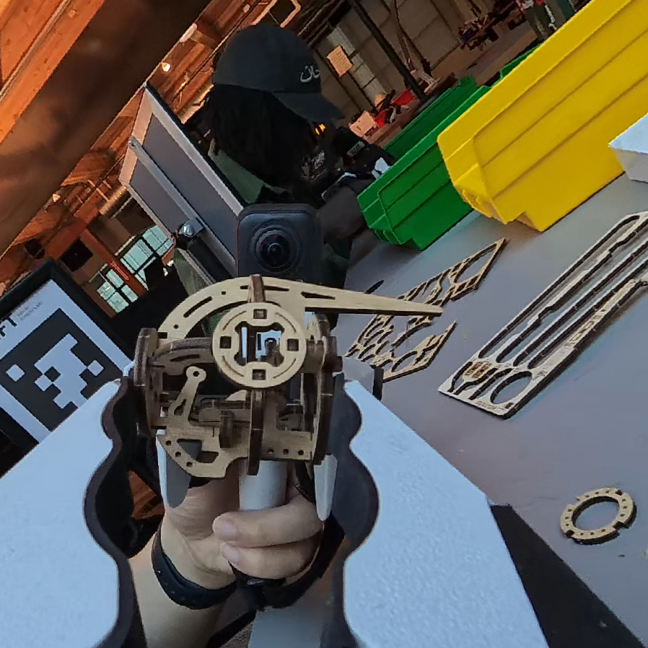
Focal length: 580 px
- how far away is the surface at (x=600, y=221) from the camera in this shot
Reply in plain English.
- The distance between the lens and the surface at (x=600, y=221) is 47.6 cm.
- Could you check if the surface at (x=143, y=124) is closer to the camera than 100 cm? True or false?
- true
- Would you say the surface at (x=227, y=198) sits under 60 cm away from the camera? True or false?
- false
